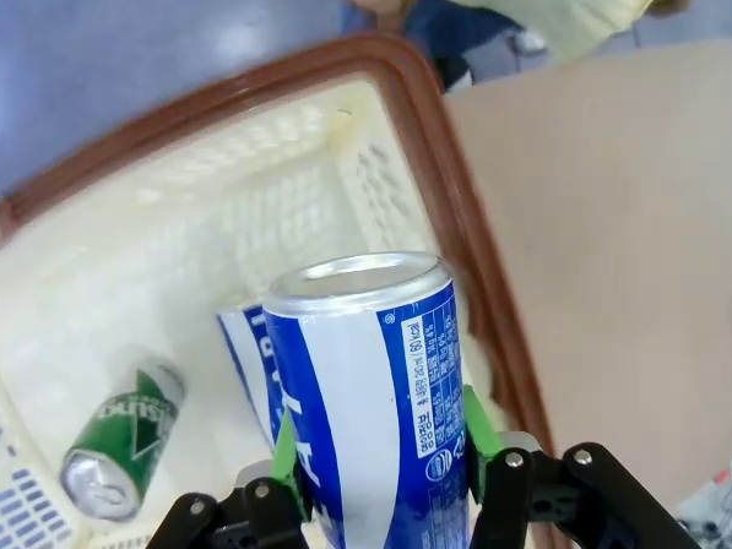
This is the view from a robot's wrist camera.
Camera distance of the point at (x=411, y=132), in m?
Estimated at 0.123 m.
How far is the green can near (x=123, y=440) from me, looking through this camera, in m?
Around 0.210 m.
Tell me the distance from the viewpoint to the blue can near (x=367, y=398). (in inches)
Maybe 3.8 in.
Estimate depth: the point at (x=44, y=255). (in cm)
27.9 cm from the camera.
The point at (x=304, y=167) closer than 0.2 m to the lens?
No.
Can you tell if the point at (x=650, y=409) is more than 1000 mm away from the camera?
No.
